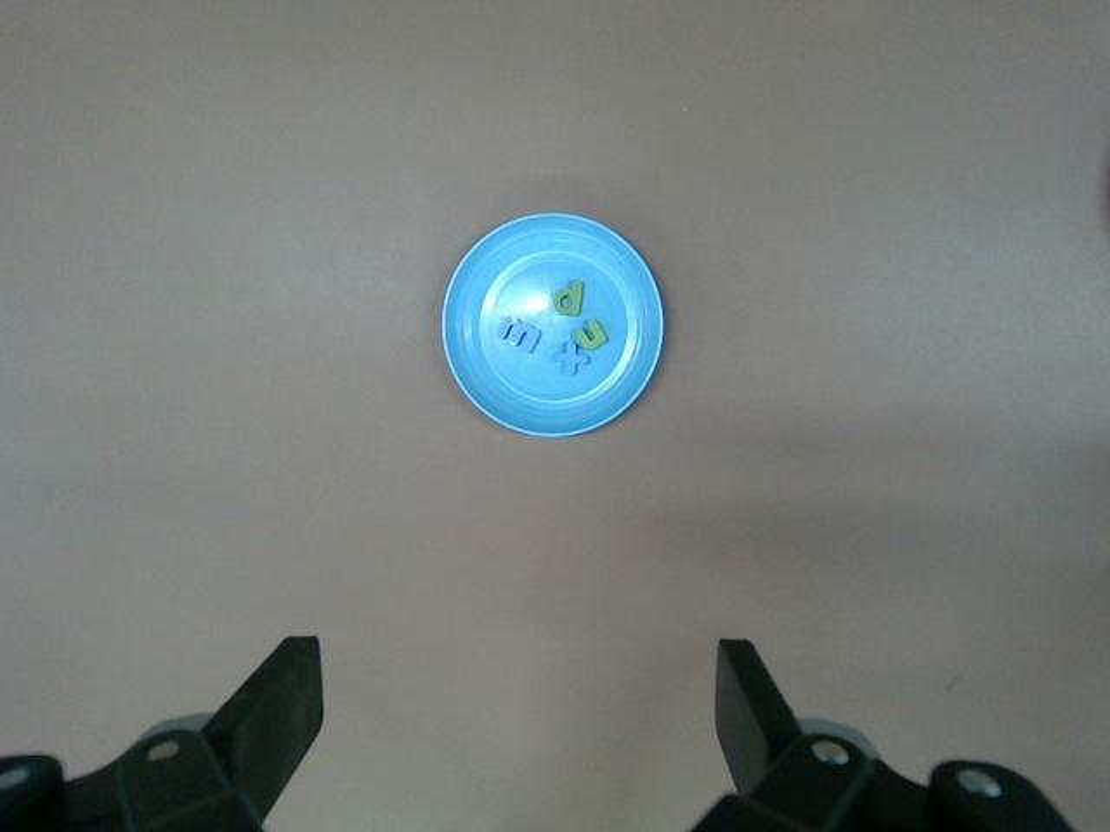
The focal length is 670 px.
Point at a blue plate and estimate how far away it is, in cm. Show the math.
Position in the image: (521, 390)
Opposite edges: (443, 325), (665, 325)
Size in pixels = 665 - 443 = 222 px
Real size ≈ 20.0 cm
Depth = focal length * real size / size in pixels = 670 * 20.0 / 222 = 60.4 cm
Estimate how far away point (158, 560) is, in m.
0.68
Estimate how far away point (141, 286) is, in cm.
64.3
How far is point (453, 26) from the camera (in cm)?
59.8
